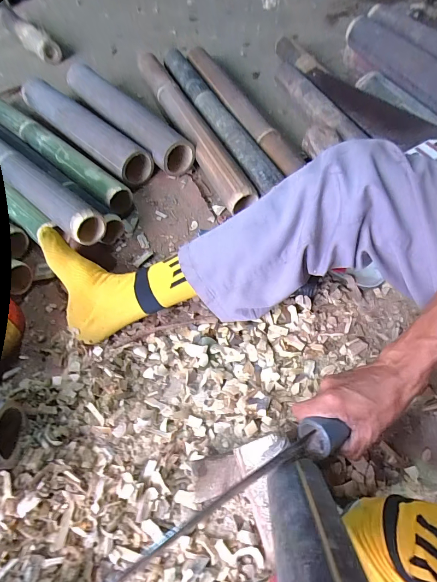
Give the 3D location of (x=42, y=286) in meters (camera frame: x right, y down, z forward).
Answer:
(-0.306, -0.007, 0.587)

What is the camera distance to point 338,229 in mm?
390

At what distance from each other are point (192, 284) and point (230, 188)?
9.37 inches

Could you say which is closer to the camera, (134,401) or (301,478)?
(301,478)

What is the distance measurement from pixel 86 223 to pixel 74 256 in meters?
0.056

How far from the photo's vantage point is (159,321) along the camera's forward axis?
1.760 feet

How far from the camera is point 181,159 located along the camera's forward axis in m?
0.683

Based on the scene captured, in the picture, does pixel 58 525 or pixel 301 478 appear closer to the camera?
pixel 301 478

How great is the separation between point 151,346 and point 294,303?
23.1cm

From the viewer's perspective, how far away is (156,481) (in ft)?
1.361

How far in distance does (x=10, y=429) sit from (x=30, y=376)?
3.31 inches

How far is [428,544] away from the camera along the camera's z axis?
0.249 meters

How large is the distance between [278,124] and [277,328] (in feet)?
1.799

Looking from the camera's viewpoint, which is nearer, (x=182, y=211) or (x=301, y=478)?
(x=301, y=478)

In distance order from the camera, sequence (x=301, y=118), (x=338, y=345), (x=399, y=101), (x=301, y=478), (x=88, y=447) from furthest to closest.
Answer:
1. (x=301, y=118)
2. (x=399, y=101)
3. (x=338, y=345)
4. (x=88, y=447)
5. (x=301, y=478)

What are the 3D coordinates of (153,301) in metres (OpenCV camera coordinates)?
(-0.095, 0.015, 0.493)

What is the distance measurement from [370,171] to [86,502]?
50.3 cm

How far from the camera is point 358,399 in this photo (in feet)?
1.116

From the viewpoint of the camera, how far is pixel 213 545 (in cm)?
38.8

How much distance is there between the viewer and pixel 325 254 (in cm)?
41.8

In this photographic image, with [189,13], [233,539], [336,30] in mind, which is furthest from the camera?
[189,13]

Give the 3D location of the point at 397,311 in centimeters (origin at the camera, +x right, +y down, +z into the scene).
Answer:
(27.9, 3.2, 52.6)

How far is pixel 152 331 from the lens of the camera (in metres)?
0.522
